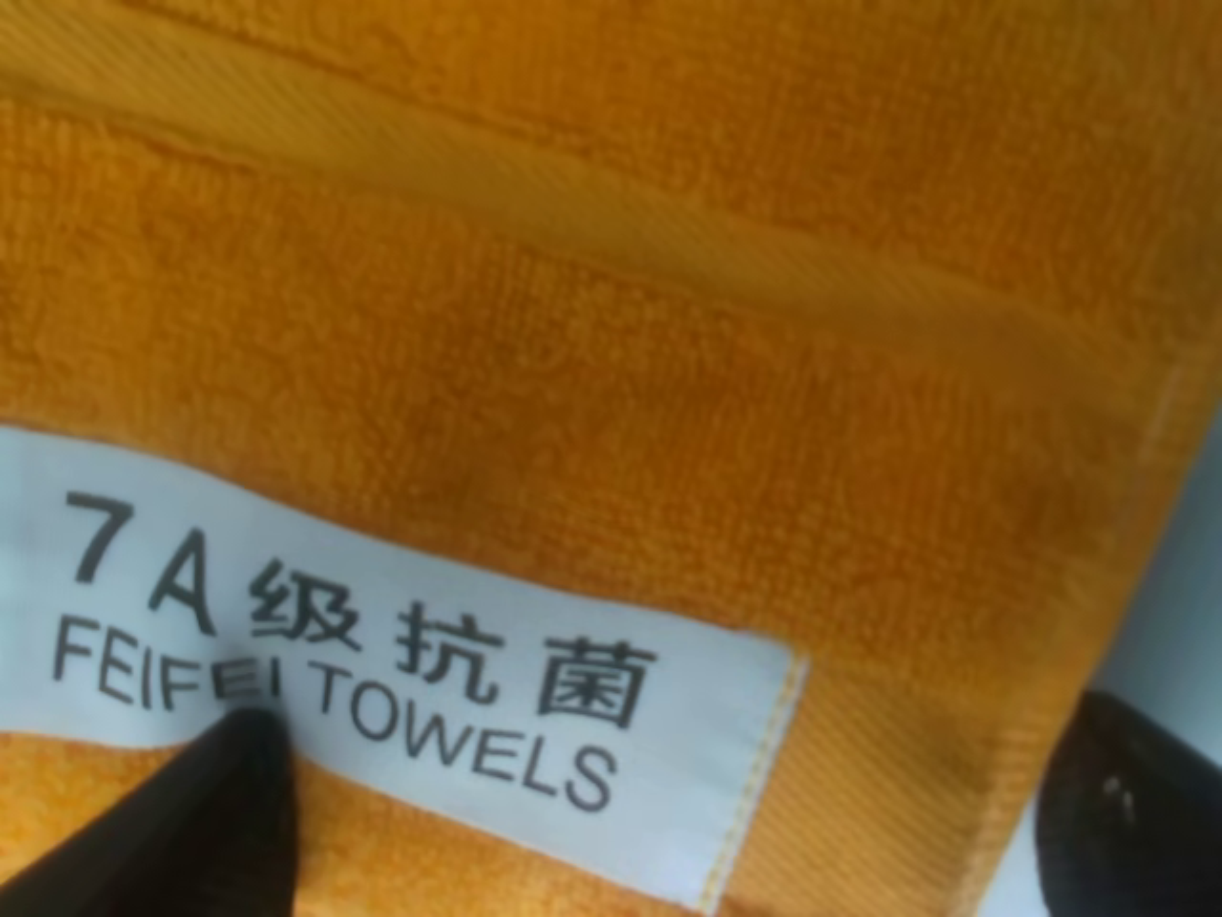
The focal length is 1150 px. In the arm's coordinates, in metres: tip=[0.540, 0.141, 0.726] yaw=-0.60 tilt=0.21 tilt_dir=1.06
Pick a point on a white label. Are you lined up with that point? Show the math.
White label: at (384, 690)
Where the gripper would land: (653, 747)
Offset right in the picture ≈ -0.025 m
Offset up in the picture ≈ 0.015 m
Picture right, in the arm's axes = (cos(yaw), sin(yaw)) = (cos(-0.60), sin(-0.60)) = (0.825, -0.565)
Picture up, in the arm's axes = (-sin(yaw), cos(yaw)) = (0.565, 0.825)
Move = offset right · picture right + offset up · picture up = -0.025 · (0.825, -0.565) + 0.015 · (0.565, 0.825) = (-0.012, 0.026) m
Goal = tip + move = (0.540, 0.141) + (-0.012, 0.026) = (0.528, 0.167) m
Distance to move = √((-0.012)² + 0.026²) = 0.029 m
Lined up (within 0.02 m)? 0.029 ≥ 0.02, so no
